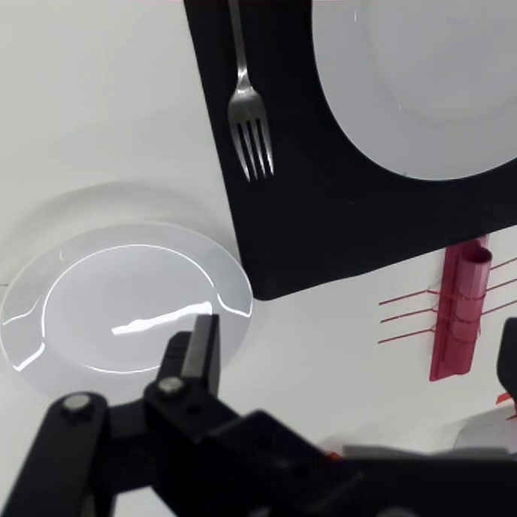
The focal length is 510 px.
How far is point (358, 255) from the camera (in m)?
0.434
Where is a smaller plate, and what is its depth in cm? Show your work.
Location: (116, 290)
Edge pixels: (4, 354), (241, 268)
Size in pixels = √((241 - 4)² + (354 - 268)²) = 252 px
Real size ≈ 18.5 cm
Distance from the camera = focal length × real size / size in pixels = 510 × 18.5 / 252 = 37.4 cm
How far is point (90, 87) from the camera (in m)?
0.301
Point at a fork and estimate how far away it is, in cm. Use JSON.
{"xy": [246, 104], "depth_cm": 32.8}
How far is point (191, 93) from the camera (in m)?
0.319
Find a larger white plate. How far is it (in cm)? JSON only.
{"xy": [456, 76], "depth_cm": 35.1}
